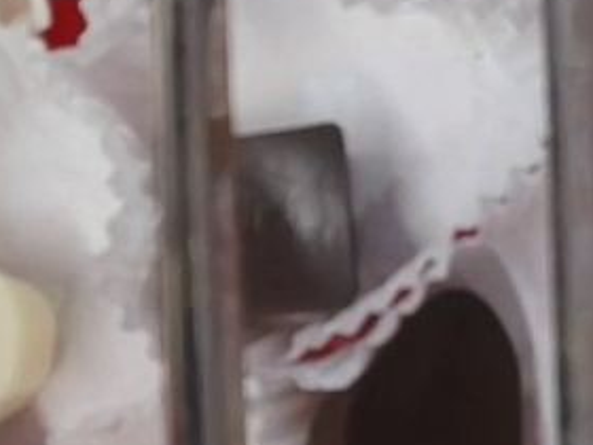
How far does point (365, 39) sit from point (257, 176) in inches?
0.99

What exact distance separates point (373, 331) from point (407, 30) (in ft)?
0.140

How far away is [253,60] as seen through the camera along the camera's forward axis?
0.162 metres

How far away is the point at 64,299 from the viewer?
179 mm

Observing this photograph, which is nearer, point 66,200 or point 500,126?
point 500,126

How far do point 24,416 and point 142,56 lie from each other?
0.208 feet

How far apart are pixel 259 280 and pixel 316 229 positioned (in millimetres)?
11

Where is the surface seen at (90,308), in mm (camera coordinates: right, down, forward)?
(-34, 14, 177)

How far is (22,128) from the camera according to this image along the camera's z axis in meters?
0.176

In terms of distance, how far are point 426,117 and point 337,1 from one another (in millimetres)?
21

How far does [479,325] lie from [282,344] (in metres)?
0.028

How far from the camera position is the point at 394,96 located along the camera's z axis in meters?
0.153

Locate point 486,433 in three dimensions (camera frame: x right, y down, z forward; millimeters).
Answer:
(26, 29, 147)

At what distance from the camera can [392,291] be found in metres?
0.144

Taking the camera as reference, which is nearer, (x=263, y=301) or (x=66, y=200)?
(x=263, y=301)

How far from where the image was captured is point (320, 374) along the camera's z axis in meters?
0.147

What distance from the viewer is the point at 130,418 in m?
0.155

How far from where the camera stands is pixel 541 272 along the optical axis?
0.152 metres

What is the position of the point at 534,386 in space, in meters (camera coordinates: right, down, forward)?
(0.035, 0.024, 0.155)

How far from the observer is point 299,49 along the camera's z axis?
0.522 ft
